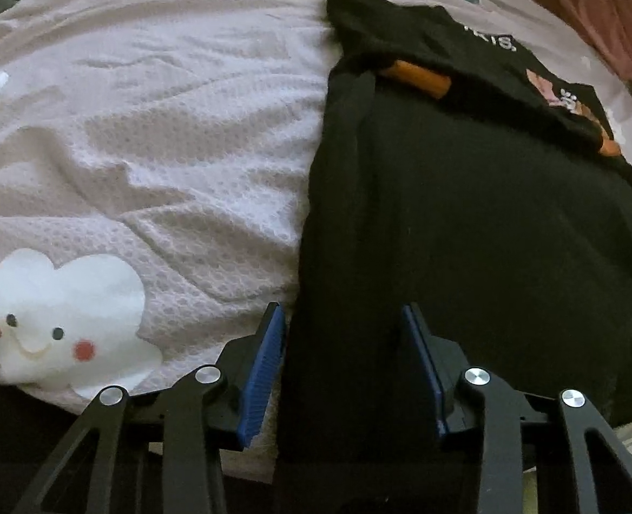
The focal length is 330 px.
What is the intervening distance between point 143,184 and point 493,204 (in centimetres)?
17.8

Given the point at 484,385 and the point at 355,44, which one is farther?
the point at 355,44

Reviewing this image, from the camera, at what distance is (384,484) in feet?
0.339

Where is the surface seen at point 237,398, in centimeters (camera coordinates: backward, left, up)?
(-7.6, 2.0, -3.5)

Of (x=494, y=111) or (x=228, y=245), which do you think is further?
(x=494, y=111)

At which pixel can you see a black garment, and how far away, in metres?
[476, 223], 0.159 metres

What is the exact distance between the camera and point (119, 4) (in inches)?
8.62

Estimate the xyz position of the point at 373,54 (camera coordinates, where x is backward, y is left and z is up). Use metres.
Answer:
(-0.206, -0.039, 0.145)

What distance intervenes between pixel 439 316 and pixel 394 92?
15.6 cm

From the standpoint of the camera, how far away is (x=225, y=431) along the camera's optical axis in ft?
0.216

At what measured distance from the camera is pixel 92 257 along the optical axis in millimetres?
104

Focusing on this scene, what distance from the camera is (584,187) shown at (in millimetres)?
204

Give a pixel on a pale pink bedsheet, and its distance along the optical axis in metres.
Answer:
(125, 131), 0.132 metres

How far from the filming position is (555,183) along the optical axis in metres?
0.195

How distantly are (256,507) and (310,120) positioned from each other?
0.193 metres

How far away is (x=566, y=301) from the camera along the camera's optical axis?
0.151 meters

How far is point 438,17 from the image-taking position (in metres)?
0.307

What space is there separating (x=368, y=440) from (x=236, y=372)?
0.058 metres

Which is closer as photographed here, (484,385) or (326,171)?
(484,385)
